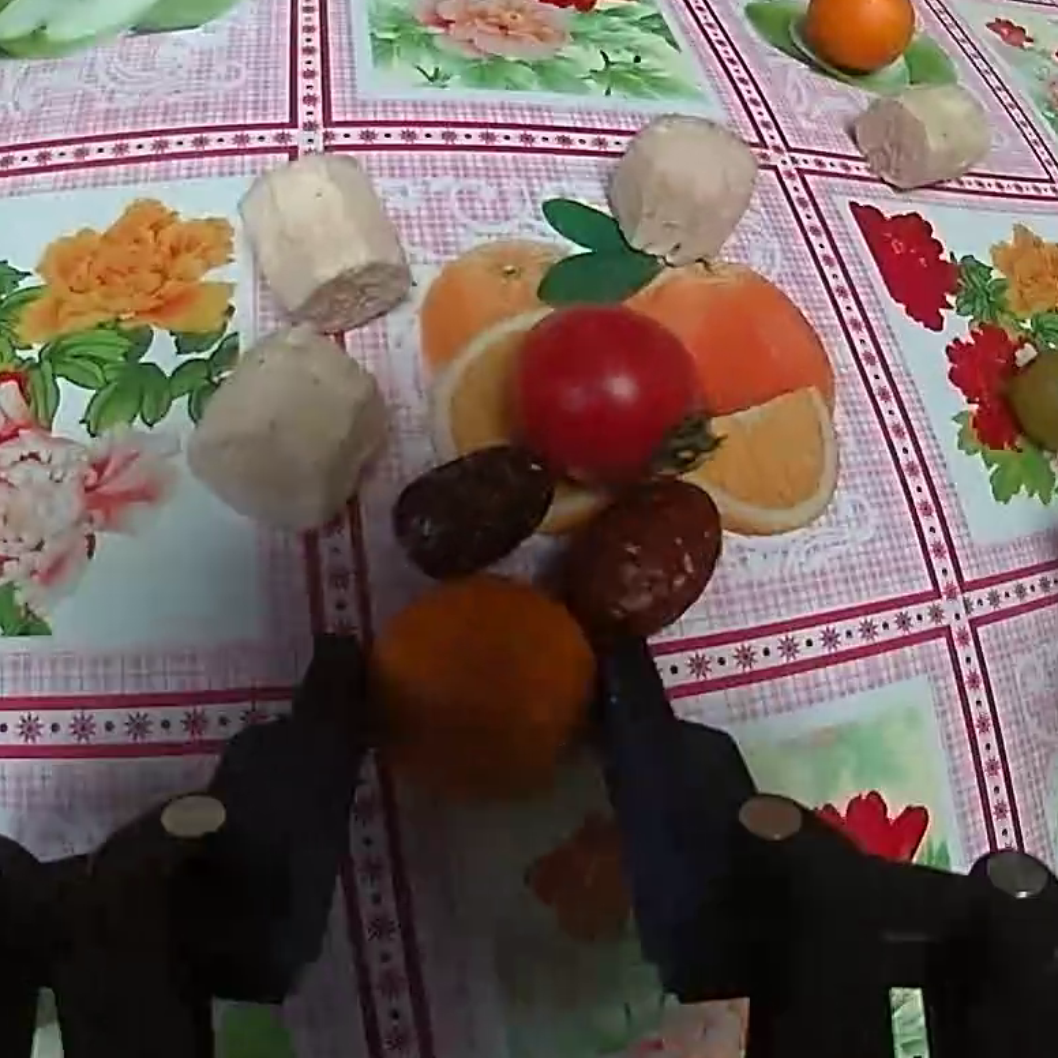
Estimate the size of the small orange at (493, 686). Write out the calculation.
True size ≈ 3.0 cm
Endpoints: (382, 709), (595, 666)
Apparent size = √((595 − 382)² + (709 − 666)²) = 217 px
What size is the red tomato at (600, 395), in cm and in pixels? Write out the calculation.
True size ≈ 3.1 cm
Endpoints: (510, 414), (699, 376)
Apparent size = √((699 − 510)² + (414 − 376)²) = 193 px
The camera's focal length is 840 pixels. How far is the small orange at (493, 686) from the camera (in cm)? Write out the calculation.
Depth = focal length × true size / apparent size = 840 × 3.0 / 217 = 11.6 cm
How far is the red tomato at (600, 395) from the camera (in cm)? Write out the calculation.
Depth = focal length × true size / apparent size = 840 × 3.1 / 193 = 13.5 cm
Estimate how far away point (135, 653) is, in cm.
12.3
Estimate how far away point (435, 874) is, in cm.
11.6
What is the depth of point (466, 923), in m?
0.113
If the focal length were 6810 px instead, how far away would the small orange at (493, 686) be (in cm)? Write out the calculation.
Depth = focal length × true size / apparent size = 6810 × 3.0 / 217 = 94.1 cm
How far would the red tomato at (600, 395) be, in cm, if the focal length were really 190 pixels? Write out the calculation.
Depth = focal length × true size / apparent size = 190 × 3.1 / 193 = 3.1 cm
